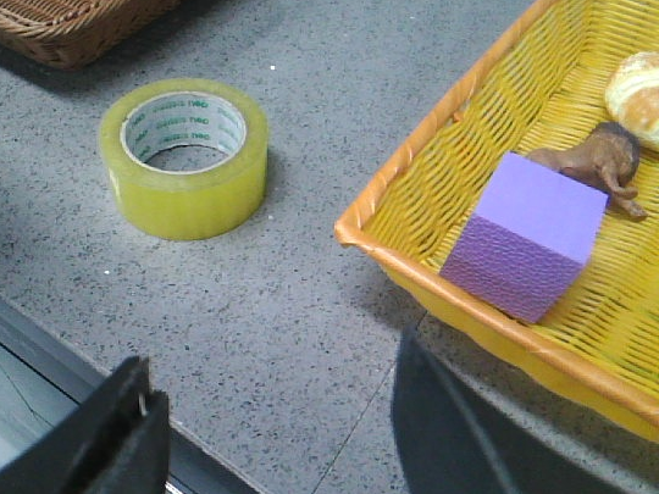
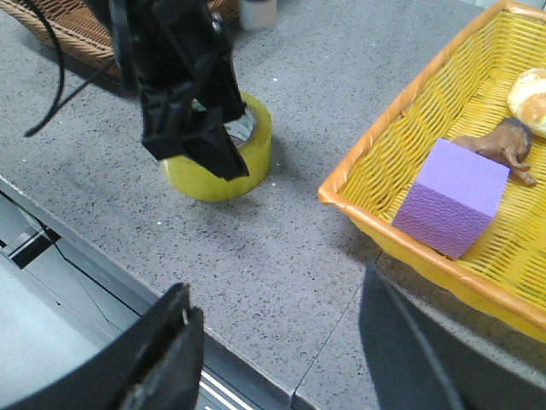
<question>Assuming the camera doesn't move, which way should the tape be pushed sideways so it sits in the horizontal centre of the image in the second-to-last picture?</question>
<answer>right</answer>
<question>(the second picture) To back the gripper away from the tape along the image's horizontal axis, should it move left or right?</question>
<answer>right</answer>
